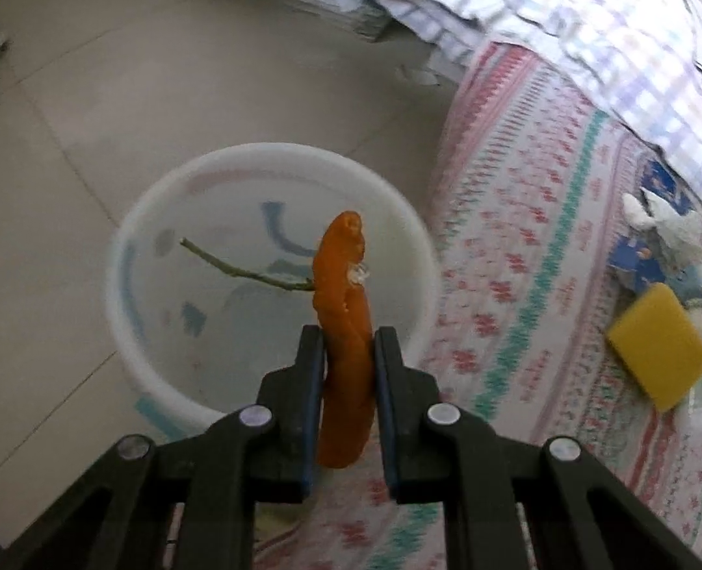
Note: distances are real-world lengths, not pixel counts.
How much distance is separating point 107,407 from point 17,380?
0.138m

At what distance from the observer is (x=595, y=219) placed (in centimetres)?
30.1

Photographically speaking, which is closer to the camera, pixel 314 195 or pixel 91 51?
pixel 314 195

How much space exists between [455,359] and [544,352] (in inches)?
2.71

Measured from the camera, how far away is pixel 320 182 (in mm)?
265

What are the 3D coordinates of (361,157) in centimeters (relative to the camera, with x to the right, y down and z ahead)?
(1.8, -21.5, 65.2)

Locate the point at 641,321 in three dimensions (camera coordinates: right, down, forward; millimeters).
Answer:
(198, 31, 222)

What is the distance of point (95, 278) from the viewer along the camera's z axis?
1.484ft

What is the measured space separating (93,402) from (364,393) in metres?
0.441

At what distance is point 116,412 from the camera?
1.325 feet

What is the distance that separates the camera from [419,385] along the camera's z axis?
92 millimetres

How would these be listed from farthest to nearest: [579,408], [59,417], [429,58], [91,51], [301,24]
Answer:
[429,58]
[301,24]
[91,51]
[59,417]
[579,408]

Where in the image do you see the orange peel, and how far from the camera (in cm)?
(340, 337), 11.1 cm

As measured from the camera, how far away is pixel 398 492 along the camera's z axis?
6.8 centimetres

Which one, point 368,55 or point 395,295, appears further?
point 368,55

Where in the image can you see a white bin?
(270, 278)

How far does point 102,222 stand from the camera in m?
0.480

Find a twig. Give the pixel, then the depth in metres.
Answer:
(241,267), 0.334 metres

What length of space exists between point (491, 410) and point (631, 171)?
34.1cm

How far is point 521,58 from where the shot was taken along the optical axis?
36.4 cm

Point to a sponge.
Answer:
(661, 346)
